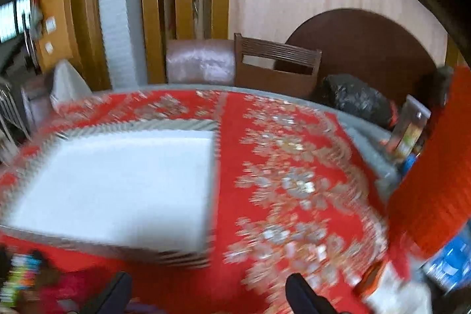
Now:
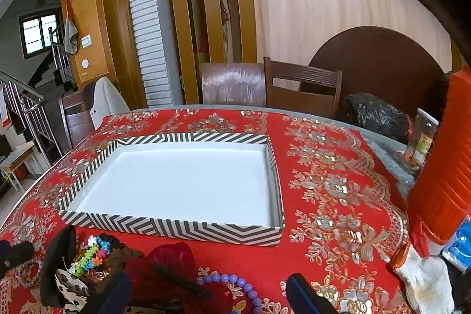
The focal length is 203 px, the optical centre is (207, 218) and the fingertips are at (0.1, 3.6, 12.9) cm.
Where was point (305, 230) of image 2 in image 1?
[247, 246]
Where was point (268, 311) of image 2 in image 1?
out of view
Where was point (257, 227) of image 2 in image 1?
[174, 252]
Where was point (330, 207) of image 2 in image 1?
[286, 212]
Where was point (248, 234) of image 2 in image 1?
[164, 258]
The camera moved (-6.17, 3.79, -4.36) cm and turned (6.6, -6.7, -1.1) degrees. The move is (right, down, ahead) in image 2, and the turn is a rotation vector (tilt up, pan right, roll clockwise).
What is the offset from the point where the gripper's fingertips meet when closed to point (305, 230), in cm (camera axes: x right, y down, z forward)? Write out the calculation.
Match in image 1: (247, 246)
Lens distortion: small
With the camera's turn undone = (247, 246) rotated by (-6.6, 6.7, 1.1) degrees = (273, 273)
Disparity in y = 273 - 230 = 43 px
Pixels from centre = 273 - 218 = 55 px
Depth = (focal length * move down - pixels from centre * move ahead) / disparity = (203 * 3.79 - 55 * (-4.36)) / 43 = (769.37 - (-239.8)) / 43 = 1009.17 / 43 = 23.5 cm
Right of the camera ≈ 12.5 cm
Down from the camera ≈ 1.6 cm
From the fingertips = (right, down, depth) - fingertips = (12.5, 1.6, 23.5) - (0.1, 3.6, 12.9) = (12.4, -2.0, 10.6) cm
Between the fingers? no
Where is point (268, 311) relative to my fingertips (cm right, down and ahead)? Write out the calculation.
Match in image 1: out of view, so can't triangulate
Depth by eye ≈ 17.9 cm
Right of the camera ≈ 6.0 cm
Down from the camera ≈ 9.3 cm
From the fingertips = (right, down, depth) - fingertips = (6.0, 9.3, 17.9) - (0.1, 3.6, 12.9) = (5.9, 5.7, 5.0) cm
Between the fingers? no
